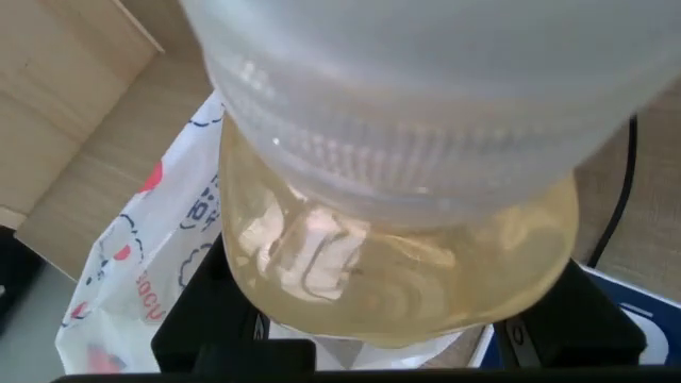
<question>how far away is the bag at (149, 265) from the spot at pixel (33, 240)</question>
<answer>The distance is about 314 millimeters.</answer>
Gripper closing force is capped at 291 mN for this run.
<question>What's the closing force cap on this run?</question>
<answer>291 mN</answer>
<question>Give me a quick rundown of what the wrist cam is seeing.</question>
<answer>A container with a whitish ribbed lid and a clear yellowish body fills the middle of the view, right by the black gripper fingers. Behind it are a white printed plastic bag on the left, wood-look surfaces, and a black cable and a blue and white item on the right.</answer>
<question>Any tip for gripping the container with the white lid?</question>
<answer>Close gently on the clear body and keep it upright in case there's liquid inside.</answer>
